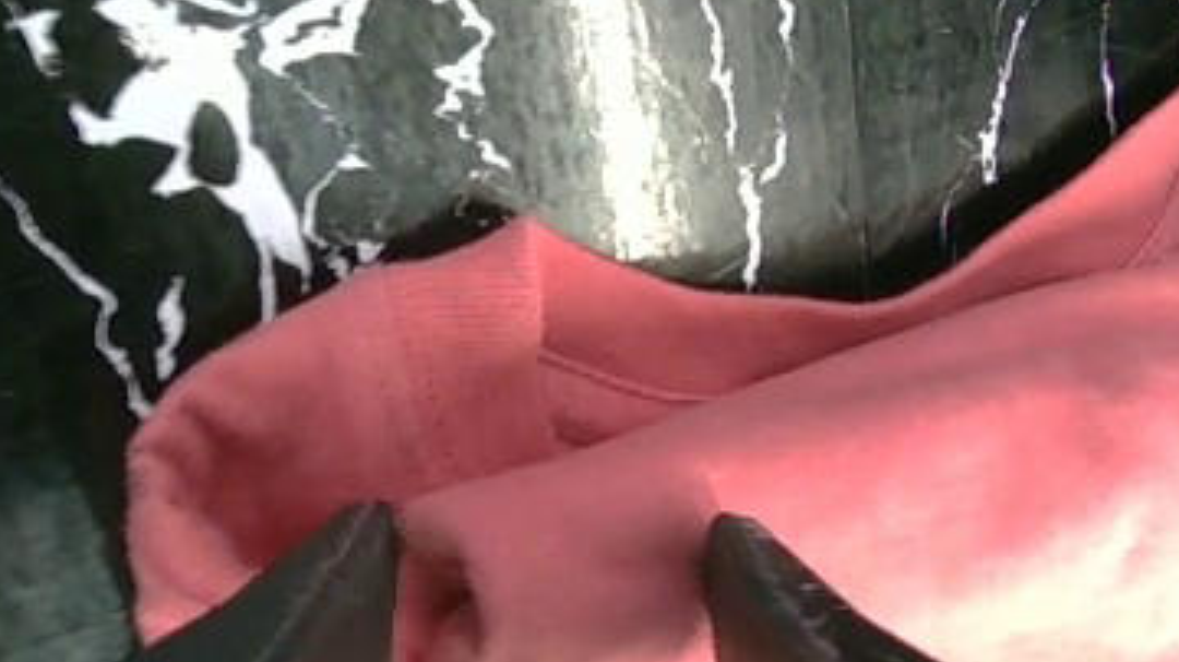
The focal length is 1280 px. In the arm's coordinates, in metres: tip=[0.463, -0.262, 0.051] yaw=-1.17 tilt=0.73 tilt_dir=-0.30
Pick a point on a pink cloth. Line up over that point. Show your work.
Pink cloth: pixel (1170, 470)
Spot straight below the gripper: (551, 551)
Gap right in the picture ≈ 0.089 m
Gap up in the picture ≈ -0.001 m
Picture right, in the arm's axes = (cos(yaw), sin(yaw)) = (cos(-1.17), sin(-1.17)) = (0.390, -0.921)
Picture up, in the arm's axes = (-sin(yaw), cos(yaw)) = (0.921, 0.390)
Move = gap right * picture right + gap up * picture up = 0.089 * (0.390, -0.921) + (-0.001) * (0.921, 0.390) = (0.034, -0.082) m
Target = tip + move = (0.463, -0.262) + (0.034, -0.082) = (0.497, -0.344) m
Distance to move = sqrt(0.034^2 + (-0.082)^2) = 0.089 m
Already lined up (within 0.02 m)? 0.089 >= 0.02, so no
